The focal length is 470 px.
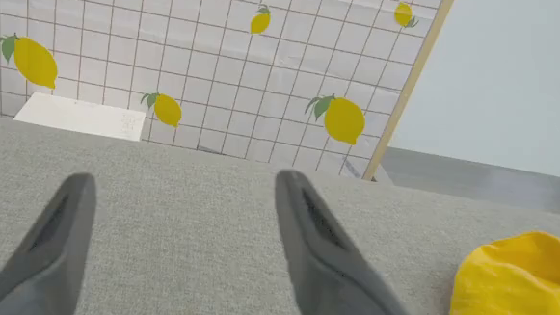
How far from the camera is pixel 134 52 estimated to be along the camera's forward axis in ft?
2.694

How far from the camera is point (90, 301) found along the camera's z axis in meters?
0.221

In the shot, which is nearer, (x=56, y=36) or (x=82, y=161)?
(x=82, y=161)

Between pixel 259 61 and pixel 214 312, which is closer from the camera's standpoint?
pixel 214 312

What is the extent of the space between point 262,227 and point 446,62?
93.3cm

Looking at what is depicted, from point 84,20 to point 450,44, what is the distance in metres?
0.773

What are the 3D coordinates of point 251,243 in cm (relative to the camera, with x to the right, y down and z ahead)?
(-1.9, 5.4, 30.1)

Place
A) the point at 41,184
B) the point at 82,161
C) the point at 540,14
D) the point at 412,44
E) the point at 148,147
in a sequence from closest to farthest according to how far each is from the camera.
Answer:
the point at 41,184 < the point at 82,161 < the point at 148,147 < the point at 412,44 < the point at 540,14

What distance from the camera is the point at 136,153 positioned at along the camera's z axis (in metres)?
0.363

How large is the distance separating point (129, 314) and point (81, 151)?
6.44 inches

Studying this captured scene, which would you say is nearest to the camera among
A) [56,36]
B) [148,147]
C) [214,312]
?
[214,312]

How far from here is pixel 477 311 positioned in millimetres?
271

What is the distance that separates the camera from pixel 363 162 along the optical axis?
1015mm

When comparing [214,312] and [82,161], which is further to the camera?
[82,161]

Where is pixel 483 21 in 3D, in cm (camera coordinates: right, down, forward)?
(41.4, -28.6, 110.0)

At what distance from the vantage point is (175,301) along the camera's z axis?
0.242m

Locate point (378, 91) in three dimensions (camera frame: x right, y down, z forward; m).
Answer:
(0.175, -0.123, 0.938)

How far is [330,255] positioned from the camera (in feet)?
0.293

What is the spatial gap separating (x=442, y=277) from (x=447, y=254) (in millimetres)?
32

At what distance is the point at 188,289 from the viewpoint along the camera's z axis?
25.0 cm

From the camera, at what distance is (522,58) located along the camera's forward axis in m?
1.159

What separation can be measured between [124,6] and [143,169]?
0.534m

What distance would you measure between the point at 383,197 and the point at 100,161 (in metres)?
0.232
